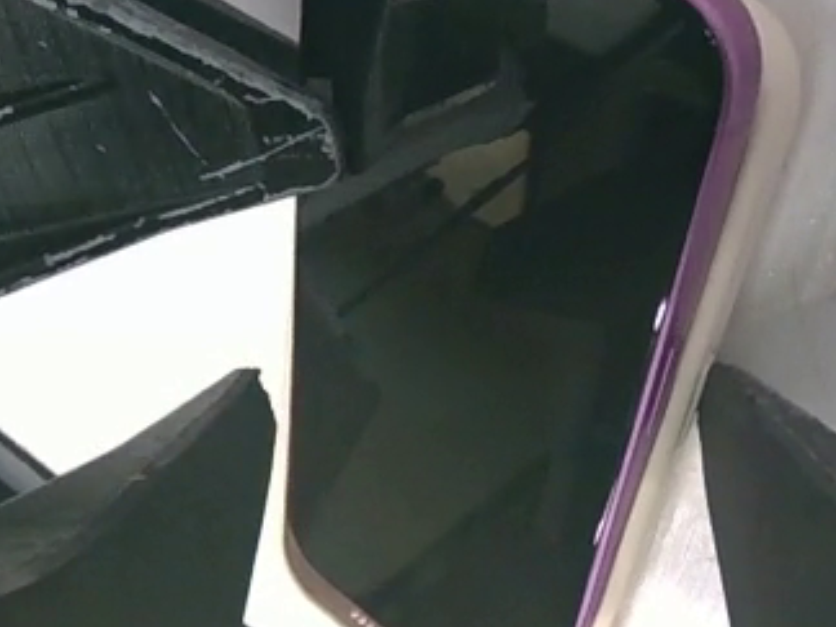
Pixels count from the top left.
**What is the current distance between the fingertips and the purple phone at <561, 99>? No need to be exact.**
5 cm

